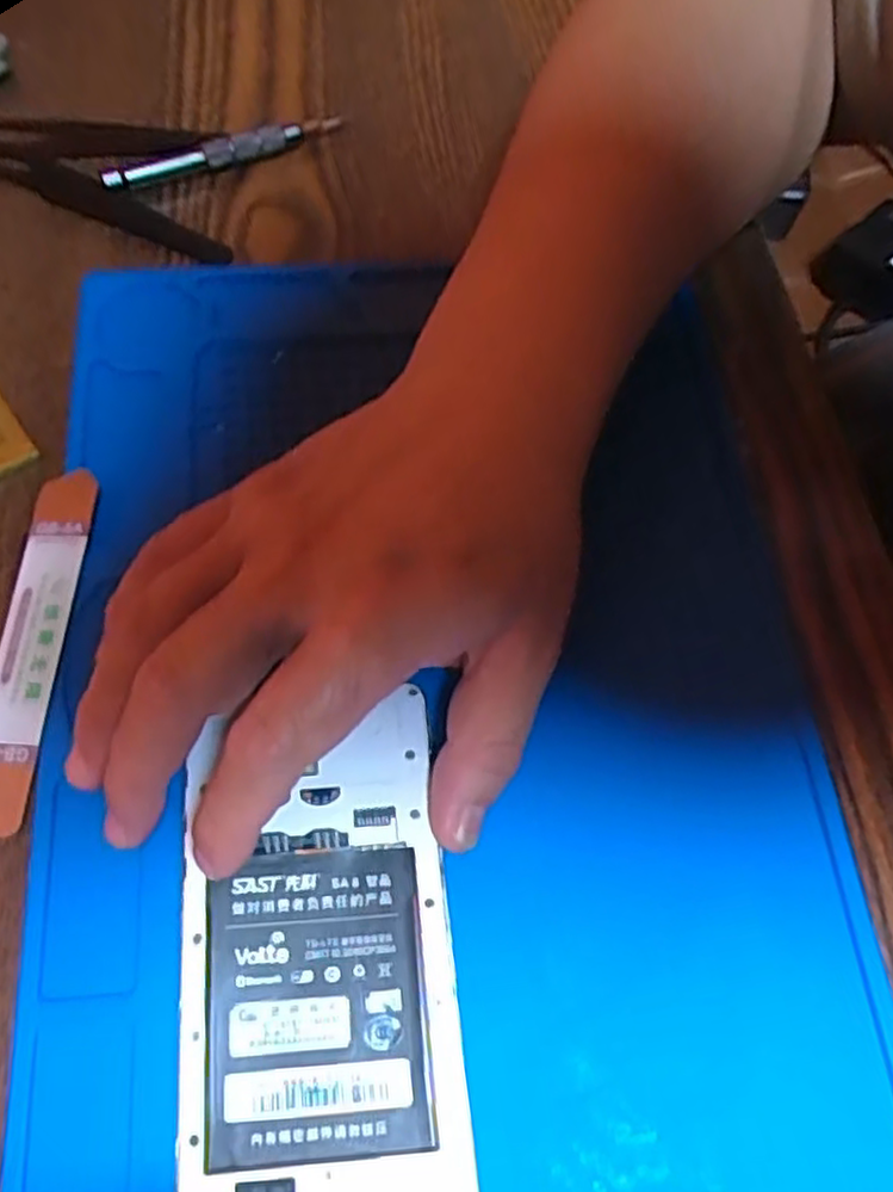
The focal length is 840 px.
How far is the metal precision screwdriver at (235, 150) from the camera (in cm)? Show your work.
Opposite edges: (100, 182), (343, 125)
Real size across the view: about 10.0 cm
Size in the image = sqrt((343 - 100)^2 + (182 - 125)^2) = 250 px
Depth = focal length * real size / size in the image = 840 * 10.0 / 250 = 33.6 cm
